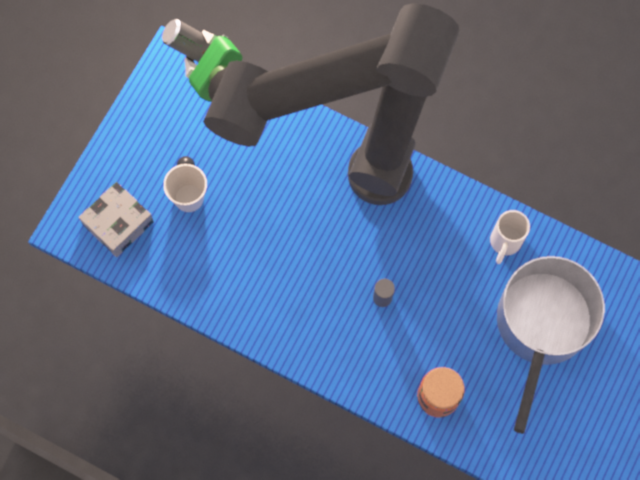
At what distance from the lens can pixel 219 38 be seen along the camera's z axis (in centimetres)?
239.7

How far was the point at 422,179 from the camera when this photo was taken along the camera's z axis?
9.058ft

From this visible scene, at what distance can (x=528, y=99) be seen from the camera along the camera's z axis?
366.5 cm

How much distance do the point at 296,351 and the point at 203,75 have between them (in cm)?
61.6

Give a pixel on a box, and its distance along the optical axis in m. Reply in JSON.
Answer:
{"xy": [116, 219], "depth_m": 2.672}

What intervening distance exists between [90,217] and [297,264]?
1.434 feet

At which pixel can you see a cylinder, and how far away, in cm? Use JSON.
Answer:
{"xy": [383, 292], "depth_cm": 260.7}

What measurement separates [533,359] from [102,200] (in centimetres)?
93.2

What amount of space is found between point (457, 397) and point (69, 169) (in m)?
1.52

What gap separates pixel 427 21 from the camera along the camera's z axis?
6.878 feet

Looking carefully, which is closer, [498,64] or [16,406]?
[16,406]

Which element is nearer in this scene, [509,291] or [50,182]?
[509,291]

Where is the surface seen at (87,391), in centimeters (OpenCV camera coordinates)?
(-61.1, 39.8, 341.9)

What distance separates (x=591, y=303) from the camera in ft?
8.69

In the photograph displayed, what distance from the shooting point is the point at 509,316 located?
2674 millimetres

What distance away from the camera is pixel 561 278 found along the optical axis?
2.70 meters

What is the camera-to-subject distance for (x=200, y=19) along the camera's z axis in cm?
372.6

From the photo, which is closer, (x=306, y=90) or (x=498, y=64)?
(x=306, y=90)

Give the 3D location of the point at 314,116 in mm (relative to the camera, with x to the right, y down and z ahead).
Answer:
(-12, -266, 2799)
